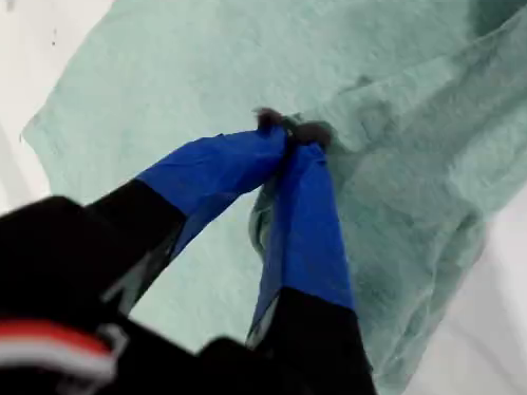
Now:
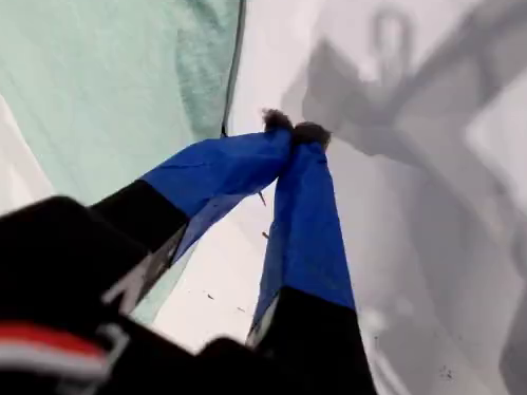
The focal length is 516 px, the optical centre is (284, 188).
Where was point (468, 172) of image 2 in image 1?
out of view
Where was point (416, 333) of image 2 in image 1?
out of view
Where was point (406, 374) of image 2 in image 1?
out of view
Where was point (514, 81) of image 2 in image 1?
out of view
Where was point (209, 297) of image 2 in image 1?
out of view
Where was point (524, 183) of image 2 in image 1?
out of view
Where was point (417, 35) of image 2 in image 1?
out of view
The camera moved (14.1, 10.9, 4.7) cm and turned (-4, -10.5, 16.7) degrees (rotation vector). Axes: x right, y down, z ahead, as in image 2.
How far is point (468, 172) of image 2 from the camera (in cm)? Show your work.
Match in image 1: out of view, so can't triangulate
Depth ≈ 15.1 cm
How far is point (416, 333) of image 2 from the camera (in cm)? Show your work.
Match in image 1: out of view, so can't triangulate
Depth ≈ 18.0 cm
